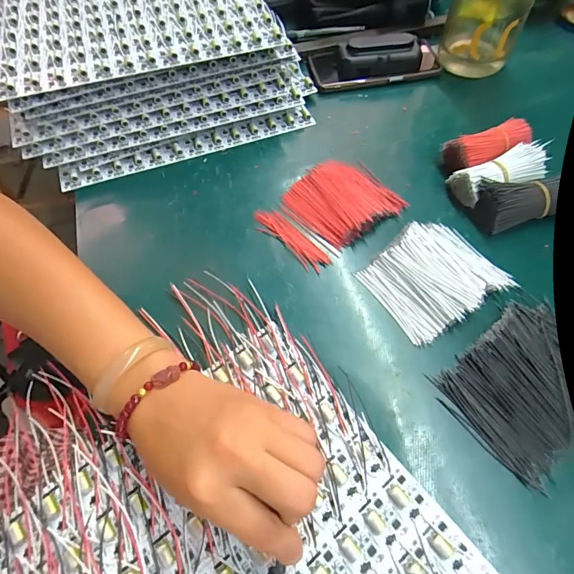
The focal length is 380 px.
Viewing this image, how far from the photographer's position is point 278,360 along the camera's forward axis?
0.307 meters

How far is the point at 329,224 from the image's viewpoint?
1.212 feet

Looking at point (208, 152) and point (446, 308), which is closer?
point (446, 308)

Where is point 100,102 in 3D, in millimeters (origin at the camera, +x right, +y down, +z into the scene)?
(-195, -193, 399)

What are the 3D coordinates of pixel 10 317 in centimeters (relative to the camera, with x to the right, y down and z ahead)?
(-19.4, 2.2, 26.8)

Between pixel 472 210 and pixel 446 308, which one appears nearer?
pixel 446 308

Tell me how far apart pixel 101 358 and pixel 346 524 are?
0.627 ft

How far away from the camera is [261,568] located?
23.6cm

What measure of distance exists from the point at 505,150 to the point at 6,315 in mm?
467

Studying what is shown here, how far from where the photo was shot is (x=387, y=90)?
0.495 m

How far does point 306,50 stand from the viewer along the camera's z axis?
522 millimetres

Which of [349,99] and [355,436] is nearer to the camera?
[355,436]

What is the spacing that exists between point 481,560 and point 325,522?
0.098 meters

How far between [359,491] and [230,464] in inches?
4.50

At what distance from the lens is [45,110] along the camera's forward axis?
38.4cm

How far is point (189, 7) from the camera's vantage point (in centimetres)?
45.0

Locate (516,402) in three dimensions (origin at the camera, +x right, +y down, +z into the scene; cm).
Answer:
(16.9, 8.5, 28.0)

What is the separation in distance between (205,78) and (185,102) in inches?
1.36

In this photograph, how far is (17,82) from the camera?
37.6 cm

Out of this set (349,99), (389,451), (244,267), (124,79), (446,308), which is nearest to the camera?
(389,451)

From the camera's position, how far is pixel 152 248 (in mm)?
370

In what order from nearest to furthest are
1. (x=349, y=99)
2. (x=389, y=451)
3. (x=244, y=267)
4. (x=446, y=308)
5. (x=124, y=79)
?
(x=389, y=451)
(x=446, y=308)
(x=244, y=267)
(x=124, y=79)
(x=349, y=99)

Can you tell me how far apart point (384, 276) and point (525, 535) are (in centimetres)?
20.5
